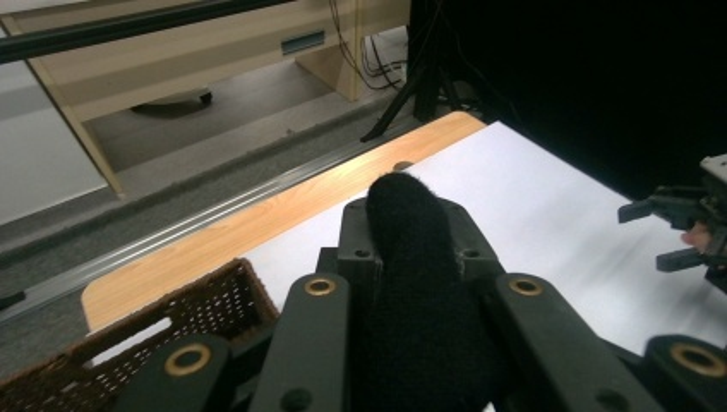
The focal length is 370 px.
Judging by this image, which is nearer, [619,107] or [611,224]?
[611,224]

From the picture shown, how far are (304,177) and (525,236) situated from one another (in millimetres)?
1095

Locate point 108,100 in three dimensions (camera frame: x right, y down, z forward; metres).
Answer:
(-0.868, -0.360, 1.256)

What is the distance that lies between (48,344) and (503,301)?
4.611 feet

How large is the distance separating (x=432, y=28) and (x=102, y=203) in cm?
143.9

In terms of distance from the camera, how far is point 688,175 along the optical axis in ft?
3.038

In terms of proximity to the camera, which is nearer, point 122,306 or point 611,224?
point 122,306

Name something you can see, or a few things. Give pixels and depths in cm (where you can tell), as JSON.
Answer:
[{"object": "black cloth", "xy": [412, 284]}, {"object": "basket", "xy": [184, 313], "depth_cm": 39.2}]

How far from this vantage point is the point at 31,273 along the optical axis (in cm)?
120.3

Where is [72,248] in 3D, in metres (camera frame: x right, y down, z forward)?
(-1.005, 0.144, 1.274)

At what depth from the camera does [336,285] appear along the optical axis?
0.241 ft

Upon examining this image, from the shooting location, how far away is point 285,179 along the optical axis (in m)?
1.537

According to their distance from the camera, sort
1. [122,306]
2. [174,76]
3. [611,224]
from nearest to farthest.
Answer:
[122,306]
[611,224]
[174,76]

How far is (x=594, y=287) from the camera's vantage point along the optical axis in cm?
52.9

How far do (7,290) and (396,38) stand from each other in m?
2.307

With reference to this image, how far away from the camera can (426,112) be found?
181.8 cm

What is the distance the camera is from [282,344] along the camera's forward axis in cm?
5.8

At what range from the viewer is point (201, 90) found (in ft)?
5.978
